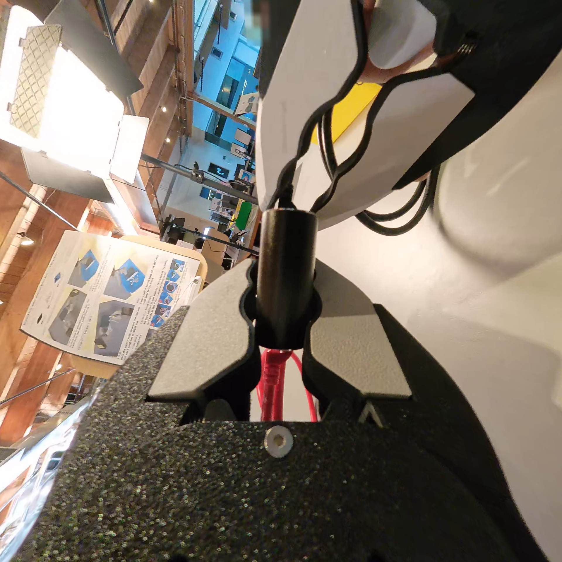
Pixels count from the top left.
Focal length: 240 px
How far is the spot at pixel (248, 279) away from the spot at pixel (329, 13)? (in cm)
~9.8 cm
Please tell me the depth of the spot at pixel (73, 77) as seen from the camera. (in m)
~0.479 m
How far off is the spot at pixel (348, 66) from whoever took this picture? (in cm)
~8.5 cm
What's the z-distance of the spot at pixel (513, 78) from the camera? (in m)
~0.079 m
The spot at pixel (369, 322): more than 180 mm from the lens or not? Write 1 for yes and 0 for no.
0
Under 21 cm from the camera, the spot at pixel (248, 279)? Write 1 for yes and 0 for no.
1
